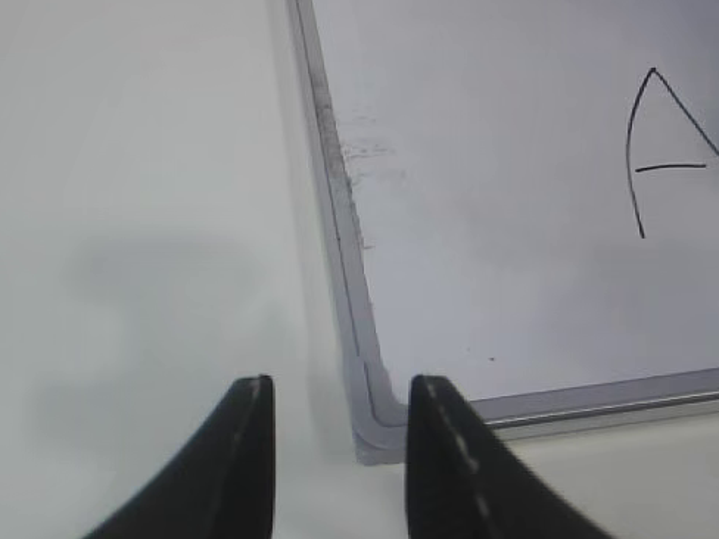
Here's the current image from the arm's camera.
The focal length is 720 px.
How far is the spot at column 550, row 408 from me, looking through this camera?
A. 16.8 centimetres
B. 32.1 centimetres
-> B. 32.1 centimetres
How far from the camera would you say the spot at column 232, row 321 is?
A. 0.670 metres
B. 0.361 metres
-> B. 0.361 metres
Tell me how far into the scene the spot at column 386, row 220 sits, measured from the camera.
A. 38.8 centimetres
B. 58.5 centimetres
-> A. 38.8 centimetres
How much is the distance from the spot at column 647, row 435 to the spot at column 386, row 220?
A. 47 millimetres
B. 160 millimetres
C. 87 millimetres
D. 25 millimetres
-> B. 160 millimetres
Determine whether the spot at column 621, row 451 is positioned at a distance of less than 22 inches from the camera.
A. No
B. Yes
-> B. Yes
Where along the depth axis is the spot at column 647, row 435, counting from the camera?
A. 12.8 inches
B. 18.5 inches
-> A. 12.8 inches
